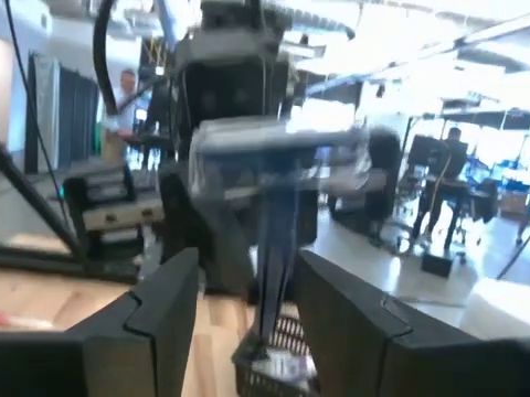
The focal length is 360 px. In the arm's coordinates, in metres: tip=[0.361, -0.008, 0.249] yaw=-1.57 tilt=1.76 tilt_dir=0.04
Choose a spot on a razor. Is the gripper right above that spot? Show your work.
Razor: at (279, 210)
Where the gripper would land: (255, 261)
Gap right in the picture ≈ 0.004 m
Gap up in the picture ≈ -0.005 m (as if seen from straight overhead; perspective puts the point's pixel above the landing spot)
Picture right, in the arm's axes = (cos(yaw), sin(yaw)) = (cos(-1.57), sin(-1.57)) = (0.001, -1.000)
Picture up, in the arm's axes = (-sin(yaw), cos(yaw)) = (1.000, 0.001)
Move = gap right · picture right + gap up · picture up = 0.004 · (0.001, -1.000) + (-0.005) · (1.000, 0.001) = (-0.005, -0.004) m
Goal = tip + move = (0.361, -0.008) + (-0.005, -0.004) = (0.356, -0.012) m
Distance to move = √((-0.005)² + (-0.004)²) = 0.006 m
Lined up (within 0.02 m)? 0.006 < 0.02, so yes
